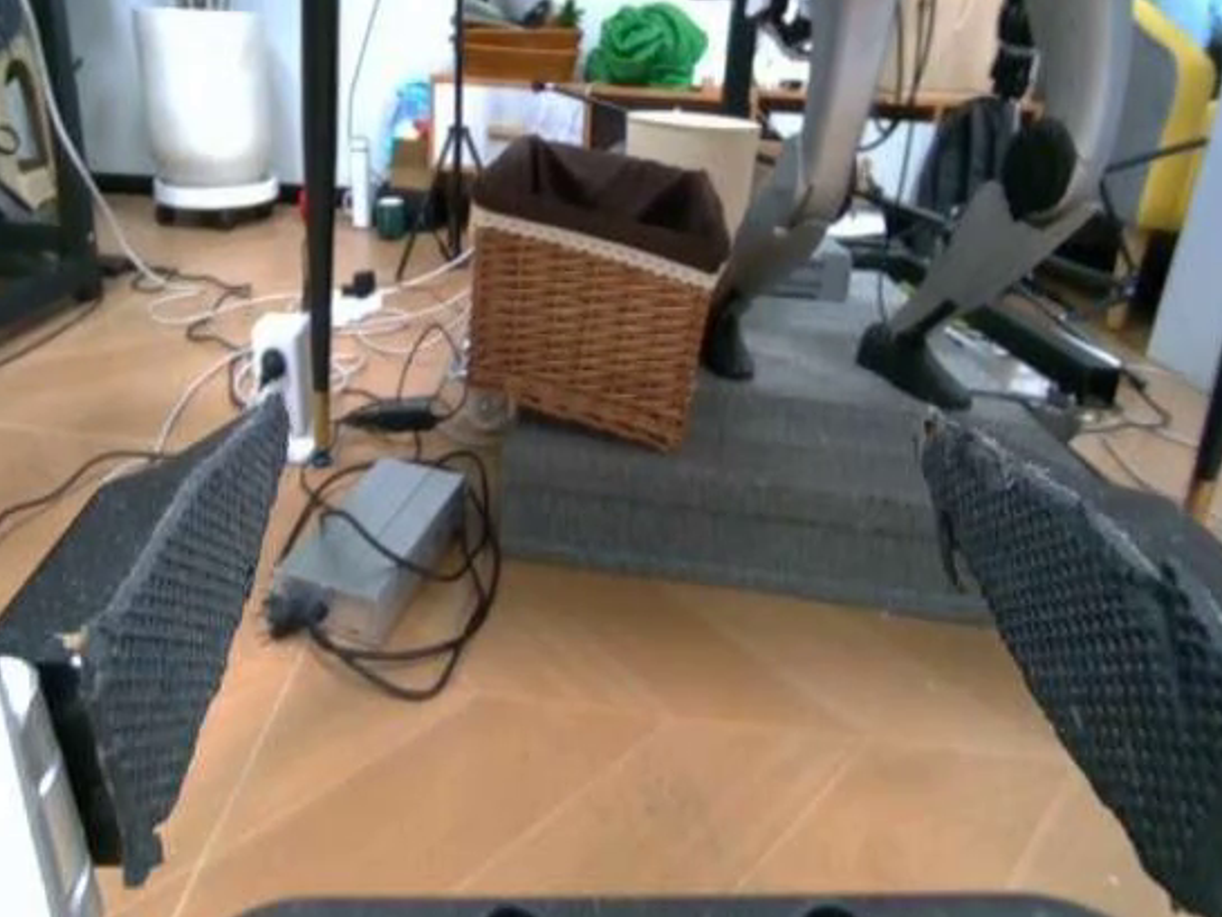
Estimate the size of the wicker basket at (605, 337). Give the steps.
Physical size ≈ 28.7 cm
Edges: (474, 301), (697, 362)
Apparent size = √((697 - 474)² + (362 - 301)²) = 231 px
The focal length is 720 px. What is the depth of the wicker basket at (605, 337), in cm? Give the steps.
Distance from the camera = focal length · physical size / apparent size = 720 · 28.7 / 231 = 89.5 cm
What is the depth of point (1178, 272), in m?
1.62
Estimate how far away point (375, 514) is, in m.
0.91
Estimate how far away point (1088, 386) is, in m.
1.14
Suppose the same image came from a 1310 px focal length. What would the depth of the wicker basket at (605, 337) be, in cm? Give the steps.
Distance from the camera = focal length · physical size / apparent size = 1310 · 28.7 / 231 = 162.8 cm
